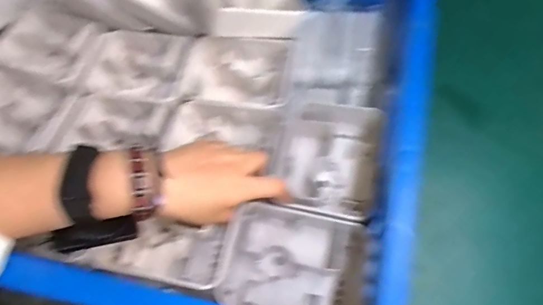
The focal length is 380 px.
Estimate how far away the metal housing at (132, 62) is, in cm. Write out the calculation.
Edge pixels: (83, 89), (194, 38)
Physical span ≈ 15.9 cm
Apparent span = √((194 − 83)² + (89 − 38)²) = 122 px
Depth = focal length × physical span ÷ apparent span = 380 × 15.9 ÷ 122 = 49.5 cm
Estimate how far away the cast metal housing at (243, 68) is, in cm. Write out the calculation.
Edge pixels: (183, 70), (290, 75)
Physical span ≈ 13.3 cm
Apparent span = √((290 − 183)² + (75 − 70)²) = 107 px
Depth = focal length × physical span ÷ apparent span = 380 × 13.3 ÷ 107 = 47.2 cm
